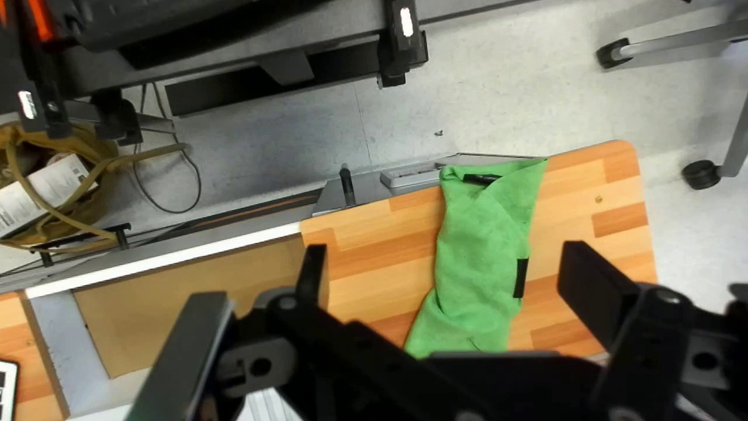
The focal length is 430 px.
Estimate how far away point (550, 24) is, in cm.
107.5
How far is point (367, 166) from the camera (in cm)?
112.4
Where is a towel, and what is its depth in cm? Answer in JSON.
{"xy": [468, 311], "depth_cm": 50.8}
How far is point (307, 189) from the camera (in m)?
1.124
